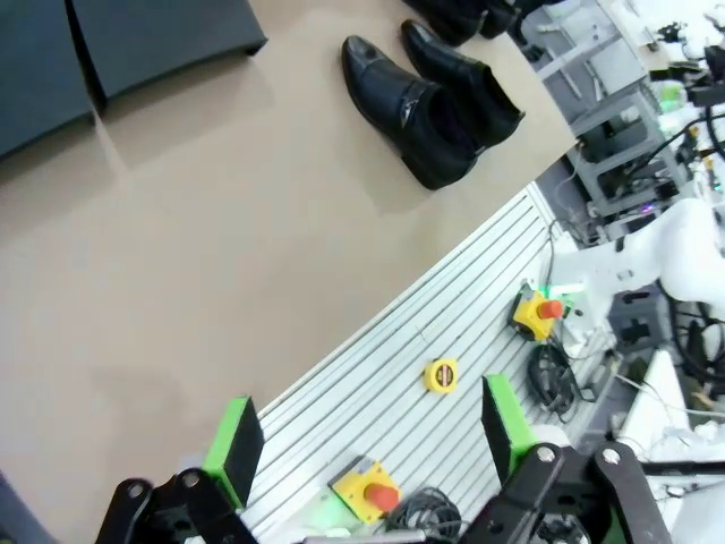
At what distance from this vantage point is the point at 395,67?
549 millimetres

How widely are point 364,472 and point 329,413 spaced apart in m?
0.105

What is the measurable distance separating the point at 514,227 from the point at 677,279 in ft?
1.261

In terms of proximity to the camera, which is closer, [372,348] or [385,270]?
[385,270]

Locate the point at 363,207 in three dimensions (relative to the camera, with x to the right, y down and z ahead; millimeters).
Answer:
(-4, -92, 536)

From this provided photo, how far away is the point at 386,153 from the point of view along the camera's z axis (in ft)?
1.886

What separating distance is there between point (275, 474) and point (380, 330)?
282 millimetres

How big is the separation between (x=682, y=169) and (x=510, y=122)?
208.4 centimetres

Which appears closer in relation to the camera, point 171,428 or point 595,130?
point 171,428

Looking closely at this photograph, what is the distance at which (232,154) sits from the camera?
46.2 centimetres

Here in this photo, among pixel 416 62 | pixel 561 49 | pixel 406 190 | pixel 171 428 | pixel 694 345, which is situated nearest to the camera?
pixel 171 428

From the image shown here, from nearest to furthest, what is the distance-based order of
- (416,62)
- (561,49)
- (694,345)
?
(416,62) < (694,345) < (561,49)

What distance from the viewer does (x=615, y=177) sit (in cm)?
237.6

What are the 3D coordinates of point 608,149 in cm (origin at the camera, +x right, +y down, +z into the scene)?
(164.6, -87.7, 236.4)

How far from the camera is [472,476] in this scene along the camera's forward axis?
2.306 feet

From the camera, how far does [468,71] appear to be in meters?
0.590

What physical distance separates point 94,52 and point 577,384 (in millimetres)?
1043

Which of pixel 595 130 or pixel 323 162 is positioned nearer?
pixel 323 162

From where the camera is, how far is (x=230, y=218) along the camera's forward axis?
1.468ft

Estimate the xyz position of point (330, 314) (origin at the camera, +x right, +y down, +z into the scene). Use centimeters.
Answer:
(-4.2, 4.2, 48.3)

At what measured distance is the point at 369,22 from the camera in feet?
2.043

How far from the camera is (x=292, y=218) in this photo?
484 millimetres

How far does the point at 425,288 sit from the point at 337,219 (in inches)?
10.85
